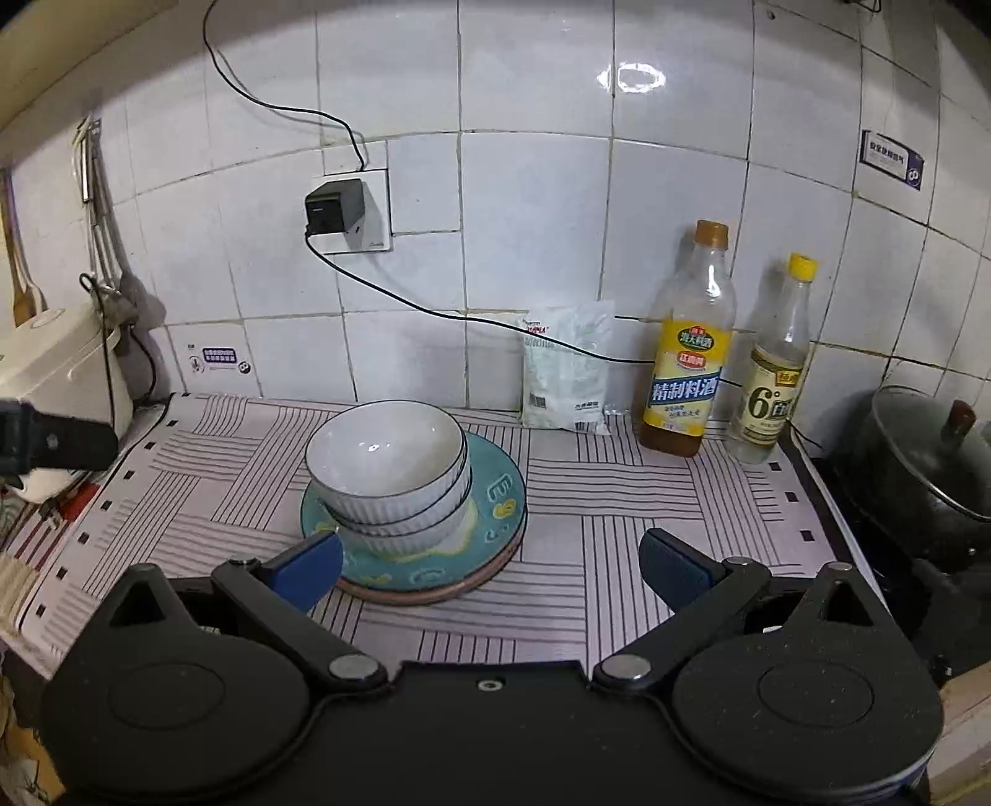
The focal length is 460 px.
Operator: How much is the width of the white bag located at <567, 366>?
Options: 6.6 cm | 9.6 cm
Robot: 9.6 cm
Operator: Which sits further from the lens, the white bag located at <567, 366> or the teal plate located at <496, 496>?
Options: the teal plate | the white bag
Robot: the white bag
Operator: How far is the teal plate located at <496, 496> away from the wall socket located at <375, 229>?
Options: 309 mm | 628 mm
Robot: 309 mm
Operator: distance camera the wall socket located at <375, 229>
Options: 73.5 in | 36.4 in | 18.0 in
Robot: 18.0 in
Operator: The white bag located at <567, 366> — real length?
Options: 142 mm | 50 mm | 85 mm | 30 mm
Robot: 142 mm
